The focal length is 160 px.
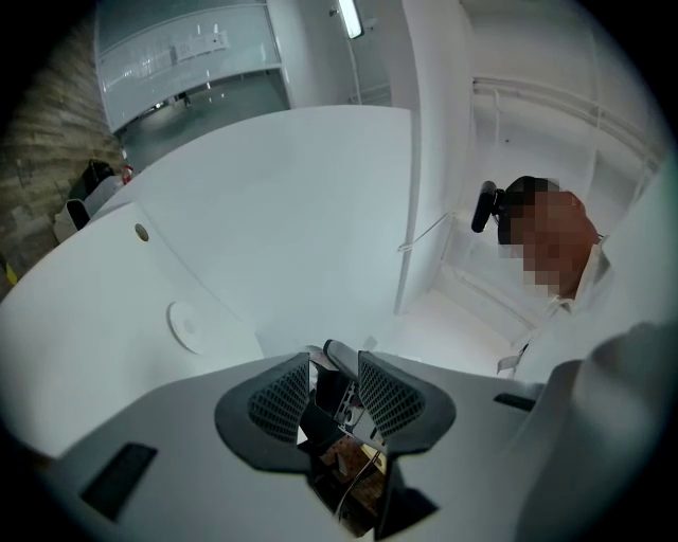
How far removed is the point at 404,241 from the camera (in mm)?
1405

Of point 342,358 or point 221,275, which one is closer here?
point 342,358

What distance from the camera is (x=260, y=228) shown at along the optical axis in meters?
0.622

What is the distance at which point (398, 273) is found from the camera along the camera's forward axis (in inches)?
66.06

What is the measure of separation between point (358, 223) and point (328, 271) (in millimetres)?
352

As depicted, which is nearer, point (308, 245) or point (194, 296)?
point (194, 296)

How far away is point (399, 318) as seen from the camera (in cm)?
236.9

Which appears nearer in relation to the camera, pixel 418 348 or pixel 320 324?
pixel 320 324

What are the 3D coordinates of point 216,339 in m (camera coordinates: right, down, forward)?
(-0.464, 0.258, 0.484)

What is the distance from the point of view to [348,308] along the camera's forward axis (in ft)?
4.568

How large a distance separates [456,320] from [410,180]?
2.314 m

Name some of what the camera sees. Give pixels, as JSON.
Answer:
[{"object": "plate", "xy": [189, 327]}]

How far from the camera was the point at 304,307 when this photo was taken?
3.415ft

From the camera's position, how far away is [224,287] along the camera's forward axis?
0.642 m

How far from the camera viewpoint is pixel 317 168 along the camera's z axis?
63.3 centimetres

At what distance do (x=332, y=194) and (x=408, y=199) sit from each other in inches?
28.06

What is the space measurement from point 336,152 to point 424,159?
727 mm

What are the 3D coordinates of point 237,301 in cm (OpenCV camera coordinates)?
(-51.6, 15.4, 71.7)
